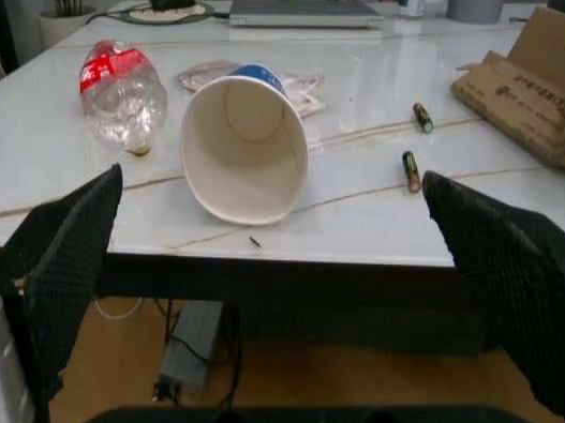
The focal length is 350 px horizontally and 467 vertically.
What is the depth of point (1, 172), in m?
0.315
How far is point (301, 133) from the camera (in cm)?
23.7
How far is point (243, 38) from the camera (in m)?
0.644
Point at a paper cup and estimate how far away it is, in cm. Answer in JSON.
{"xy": [249, 186], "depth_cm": 28.7}
